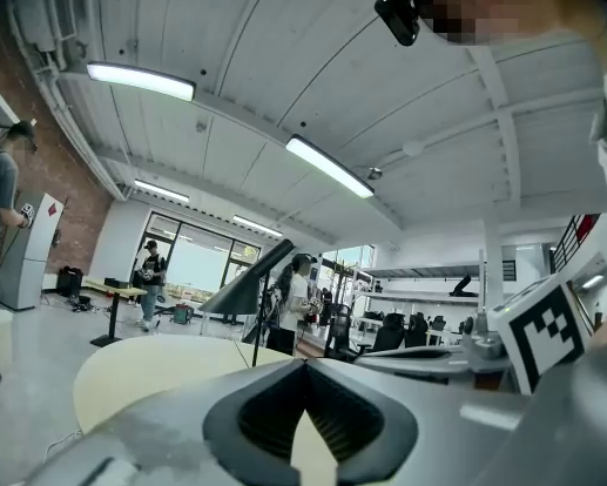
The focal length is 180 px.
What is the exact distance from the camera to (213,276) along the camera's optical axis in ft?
13.021

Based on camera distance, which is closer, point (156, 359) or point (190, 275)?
point (156, 359)

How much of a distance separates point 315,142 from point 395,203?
4.492ft

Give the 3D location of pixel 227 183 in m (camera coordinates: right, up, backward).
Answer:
(-1.217, 0.984, -2.699)

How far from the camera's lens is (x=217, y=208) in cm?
360.7

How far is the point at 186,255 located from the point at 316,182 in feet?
11.263

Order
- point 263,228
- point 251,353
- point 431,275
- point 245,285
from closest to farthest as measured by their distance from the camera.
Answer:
point 245,285
point 251,353
point 431,275
point 263,228

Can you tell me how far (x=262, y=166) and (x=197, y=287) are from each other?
126.84 inches

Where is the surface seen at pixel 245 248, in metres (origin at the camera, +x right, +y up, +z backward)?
(-1.463, -0.118, -4.376)

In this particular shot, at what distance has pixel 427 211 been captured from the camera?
7.409ft

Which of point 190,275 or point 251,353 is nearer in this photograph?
point 251,353

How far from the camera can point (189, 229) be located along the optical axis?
3.841 metres

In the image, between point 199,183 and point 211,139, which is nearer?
point 211,139

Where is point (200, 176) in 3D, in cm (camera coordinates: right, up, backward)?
(-165.2, 111.9, -258.3)

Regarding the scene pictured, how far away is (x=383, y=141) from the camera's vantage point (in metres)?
1.505

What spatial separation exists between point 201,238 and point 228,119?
3.361m

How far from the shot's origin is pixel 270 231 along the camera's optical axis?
3.436 m

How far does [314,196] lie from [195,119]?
71.39 inches

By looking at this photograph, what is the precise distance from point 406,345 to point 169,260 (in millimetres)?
4605

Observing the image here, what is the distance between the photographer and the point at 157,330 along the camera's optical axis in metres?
1.982

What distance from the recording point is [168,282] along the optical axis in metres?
3.413

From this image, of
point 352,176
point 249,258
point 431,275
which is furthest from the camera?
point 249,258

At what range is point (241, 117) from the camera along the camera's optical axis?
1.373 m
